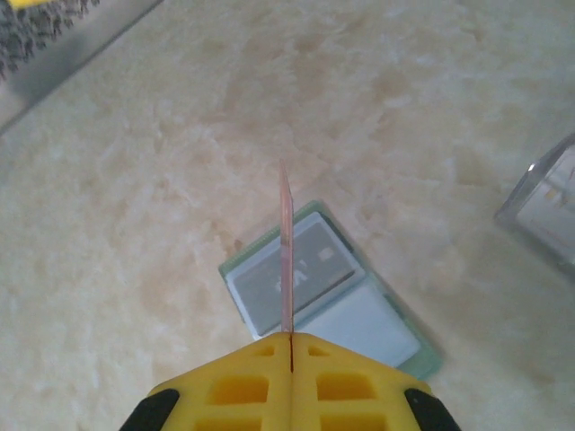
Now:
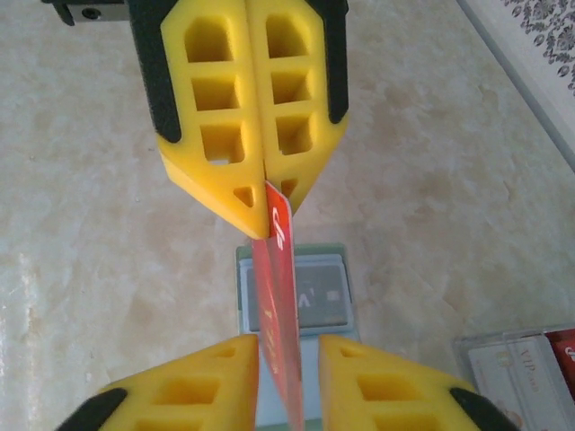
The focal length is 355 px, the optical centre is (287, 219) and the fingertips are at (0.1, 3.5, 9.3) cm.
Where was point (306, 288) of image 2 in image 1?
[296, 263]
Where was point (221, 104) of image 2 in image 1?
out of view
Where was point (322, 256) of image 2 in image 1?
[298, 224]
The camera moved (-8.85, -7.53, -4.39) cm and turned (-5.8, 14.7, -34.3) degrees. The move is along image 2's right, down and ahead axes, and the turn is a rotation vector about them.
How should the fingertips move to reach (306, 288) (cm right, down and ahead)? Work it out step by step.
Match in image 1: (296, 263)
Lens distortion: small
Corrected for the turn = (296, 263) rotated by (5.8, -14.7, 34.3) degrees = (192, 200)
Disparity in x = 192 - 306 = -114 px
Pixels from centre = 192 - 287 = -95 px
Depth = (focal length * move right - pixels from centre * move ahead) / disparity = (355 * (-8.85) - (-95) * (-4.39)) / (-114) = (-3141.75 - 417.05) / (-114) = -3558.8 / (-114) = 31.2 cm
Right of the camera = (x - centre x) * depth / focal length = (306 - 287) * 31.2 / 355 = 1.7 cm
Down from the camera = (y - centre y) * depth / focal length = (288 - 219) * 31.2 / 355 = 6.1 cm
From the fingertips = (right, down, depth) - fingertips = (1.7, 6.1, 31.2) - (0.1, 3.5, 9.3) = (1.6, 2.6, 21.9) cm
Would closing now pinch that exact spot? no
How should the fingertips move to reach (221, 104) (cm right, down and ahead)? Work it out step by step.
Match in image 1: out of view, so can't triangulate
Depth ≈ 9.9 cm
Right of the camera = (x - centre x) * depth / focal length = (221 - 287) * 9.9 / 355 = -1.8 cm
Down from the camera = (y - centre y) * depth / focal length = (104 - 219) * 9.9 / 355 = -3.2 cm
From the fingertips = (right, down, depth) - fingertips = (-1.8, -3.2, 9.9) - (0.1, 3.5, 9.3) = (-1.9, -6.7, 0.6) cm
Would closing now pinch that exact spot? no
